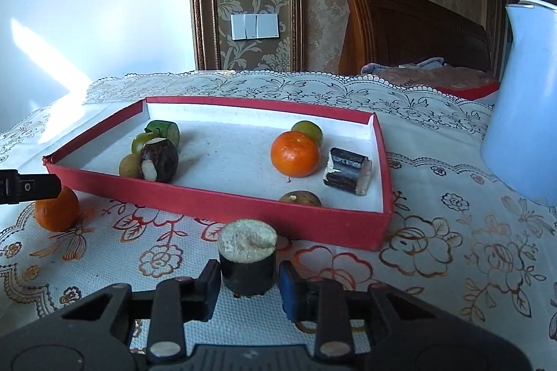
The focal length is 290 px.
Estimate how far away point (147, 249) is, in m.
0.195
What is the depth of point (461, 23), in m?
1.304
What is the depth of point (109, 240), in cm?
20.3
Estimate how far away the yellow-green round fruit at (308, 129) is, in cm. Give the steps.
Real size: about 3.0 cm
Endpoints: (296, 123), (322, 138)
Size in the image = sqrt((322 - 296)^2 + (138 - 123)^2) = 30 px
Distance from the camera = focal length * real size / size in the image = 290 * 3.0 / 30 = 29.0 cm
